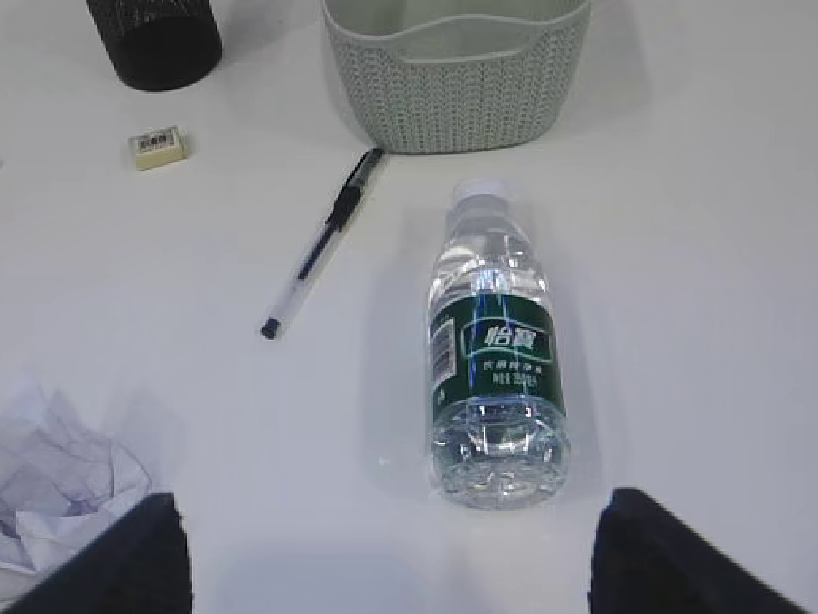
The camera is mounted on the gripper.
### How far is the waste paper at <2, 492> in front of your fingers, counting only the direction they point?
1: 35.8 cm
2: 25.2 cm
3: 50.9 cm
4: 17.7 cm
4

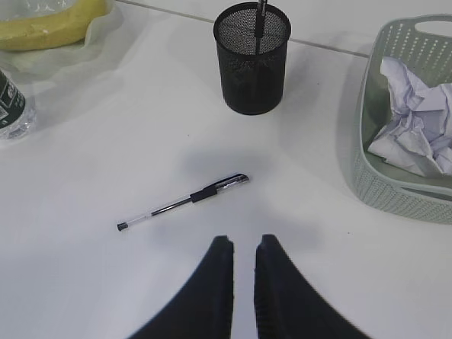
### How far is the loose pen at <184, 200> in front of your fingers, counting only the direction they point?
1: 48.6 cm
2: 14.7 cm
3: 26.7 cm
3

